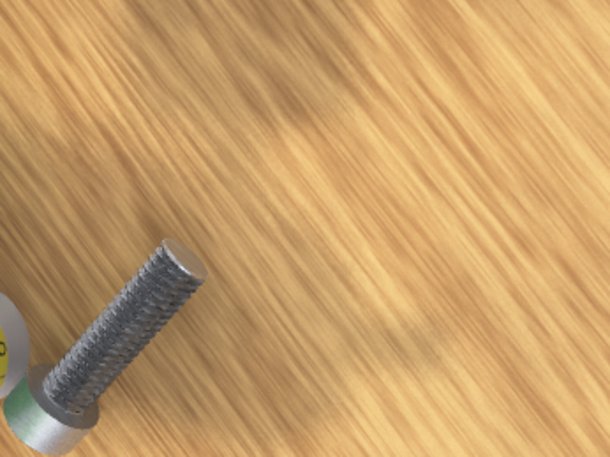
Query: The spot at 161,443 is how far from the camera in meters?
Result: 0.257 metres
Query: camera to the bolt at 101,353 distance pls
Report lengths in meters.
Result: 0.233 metres
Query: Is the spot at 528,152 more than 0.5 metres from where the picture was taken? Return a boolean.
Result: false
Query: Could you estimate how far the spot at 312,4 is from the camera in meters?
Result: 0.240 metres
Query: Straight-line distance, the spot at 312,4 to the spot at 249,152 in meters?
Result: 0.051 metres
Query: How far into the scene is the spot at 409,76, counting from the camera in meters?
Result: 0.236 metres
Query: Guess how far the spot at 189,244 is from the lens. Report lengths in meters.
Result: 0.252 metres
